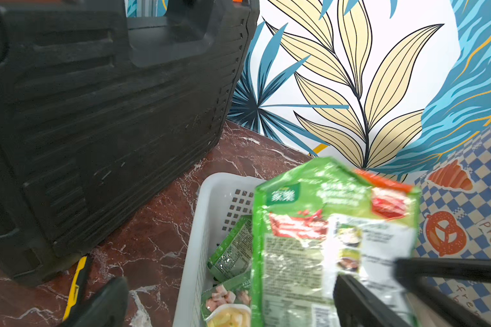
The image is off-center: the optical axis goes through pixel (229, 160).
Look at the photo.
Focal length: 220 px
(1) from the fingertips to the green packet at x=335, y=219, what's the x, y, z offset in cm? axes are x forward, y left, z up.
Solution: 8.1, -8.5, 0.7
